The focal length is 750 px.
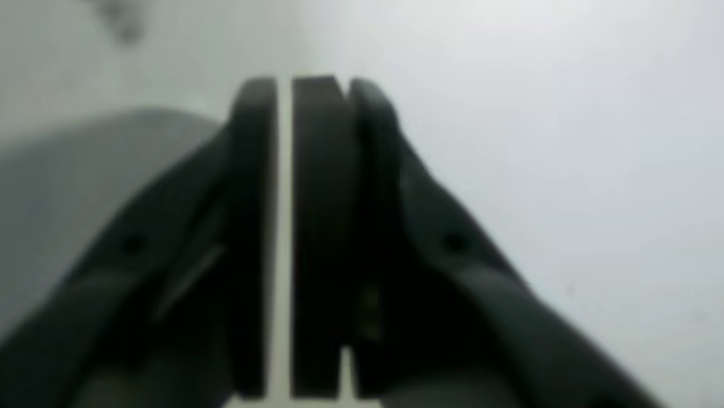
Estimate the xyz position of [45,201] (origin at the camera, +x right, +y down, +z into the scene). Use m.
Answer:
(-0.047, 0.000, 0.107)

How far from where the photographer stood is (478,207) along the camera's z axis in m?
0.148

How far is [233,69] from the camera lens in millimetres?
119

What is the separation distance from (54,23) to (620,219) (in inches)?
4.91

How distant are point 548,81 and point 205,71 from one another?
0.239 ft

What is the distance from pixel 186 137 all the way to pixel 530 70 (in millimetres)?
72

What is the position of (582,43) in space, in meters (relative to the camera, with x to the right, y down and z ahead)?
(0.045, -0.034, 0.157)

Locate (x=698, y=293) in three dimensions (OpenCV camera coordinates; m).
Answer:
(0.081, 0.021, 0.187)

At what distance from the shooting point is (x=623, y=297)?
0.569ft

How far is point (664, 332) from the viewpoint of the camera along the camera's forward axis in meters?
0.182

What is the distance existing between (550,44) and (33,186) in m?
0.102

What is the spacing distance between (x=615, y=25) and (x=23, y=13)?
0.389 feet

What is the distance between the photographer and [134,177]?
0.113 metres

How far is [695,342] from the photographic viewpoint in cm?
18.9

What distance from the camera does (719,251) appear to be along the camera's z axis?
0.623ft

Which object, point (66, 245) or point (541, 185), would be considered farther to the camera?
point (541, 185)

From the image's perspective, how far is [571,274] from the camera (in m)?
0.164

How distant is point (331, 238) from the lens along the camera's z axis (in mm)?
92

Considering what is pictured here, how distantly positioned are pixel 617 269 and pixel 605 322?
12 millimetres
